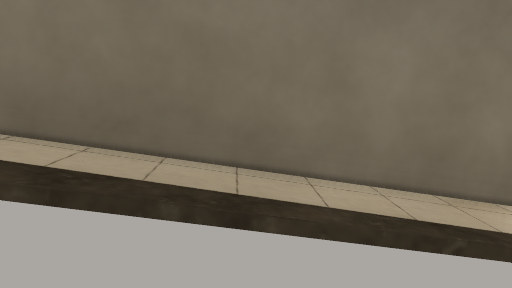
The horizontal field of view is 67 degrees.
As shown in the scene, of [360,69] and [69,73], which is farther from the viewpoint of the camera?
[360,69]

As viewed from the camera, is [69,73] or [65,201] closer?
[65,201]

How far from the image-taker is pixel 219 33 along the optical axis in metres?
1.566

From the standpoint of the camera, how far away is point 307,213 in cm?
114.9

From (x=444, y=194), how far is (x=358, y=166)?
1.413ft

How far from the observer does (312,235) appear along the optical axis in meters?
1.090

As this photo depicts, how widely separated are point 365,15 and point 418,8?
23.1cm

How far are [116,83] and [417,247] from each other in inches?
48.82

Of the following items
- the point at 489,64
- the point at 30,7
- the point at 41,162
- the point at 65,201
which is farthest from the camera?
the point at 489,64

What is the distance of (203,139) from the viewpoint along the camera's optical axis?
162.2 centimetres

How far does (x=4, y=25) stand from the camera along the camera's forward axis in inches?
58.51

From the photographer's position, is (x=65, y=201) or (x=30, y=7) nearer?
(x=65, y=201)

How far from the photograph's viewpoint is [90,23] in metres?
1.514

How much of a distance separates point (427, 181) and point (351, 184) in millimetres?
358

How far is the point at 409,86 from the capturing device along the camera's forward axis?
1.674 meters

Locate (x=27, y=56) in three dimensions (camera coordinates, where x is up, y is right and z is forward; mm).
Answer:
(341, -889, 1510)

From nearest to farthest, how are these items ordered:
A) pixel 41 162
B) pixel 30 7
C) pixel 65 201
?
1. pixel 65 201
2. pixel 41 162
3. pixel 30 7

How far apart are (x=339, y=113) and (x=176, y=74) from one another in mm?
702

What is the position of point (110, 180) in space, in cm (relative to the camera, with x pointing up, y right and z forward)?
(-10.9, -43.3, 115.6)

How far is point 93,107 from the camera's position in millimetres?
1561

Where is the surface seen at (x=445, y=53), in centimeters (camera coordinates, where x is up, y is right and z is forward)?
(38.9, 81.5, 166.8)

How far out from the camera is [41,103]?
1.540 m

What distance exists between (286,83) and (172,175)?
24.41 inches
